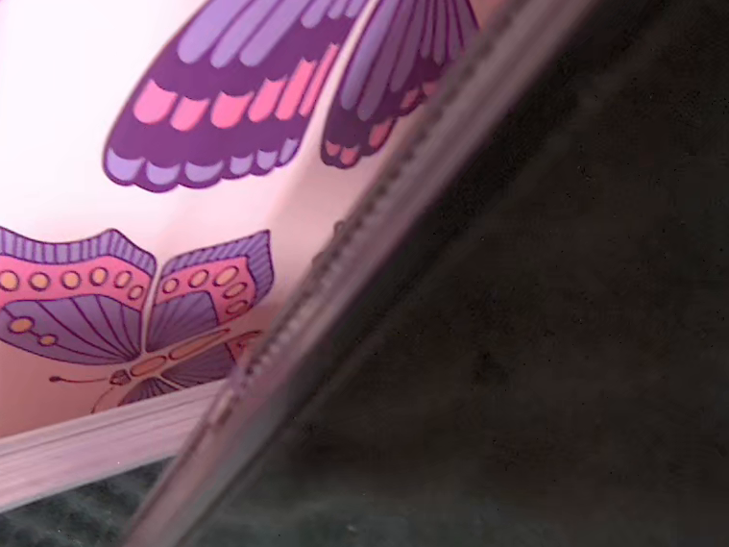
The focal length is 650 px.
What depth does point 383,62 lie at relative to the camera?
29.4 cm

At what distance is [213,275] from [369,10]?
0.176 meters

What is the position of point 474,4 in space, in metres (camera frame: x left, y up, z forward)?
(-0.049, 0.113, 0.285)

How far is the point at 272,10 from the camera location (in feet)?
0.825

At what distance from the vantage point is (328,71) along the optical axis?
286mm

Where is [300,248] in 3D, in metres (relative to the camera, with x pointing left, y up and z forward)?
(0.039, 0.015, 0.386)

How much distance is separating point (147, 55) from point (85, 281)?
140 mm

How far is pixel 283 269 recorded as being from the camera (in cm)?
39.7

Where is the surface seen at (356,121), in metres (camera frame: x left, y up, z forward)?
(0.004, 0.071, 0.318)

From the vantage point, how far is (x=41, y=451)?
0.926 feet

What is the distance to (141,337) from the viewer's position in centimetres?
40.3

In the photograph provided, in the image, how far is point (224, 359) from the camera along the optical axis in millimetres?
460

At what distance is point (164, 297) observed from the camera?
378mm

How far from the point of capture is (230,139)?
29.9cm

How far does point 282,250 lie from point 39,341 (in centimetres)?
14.7
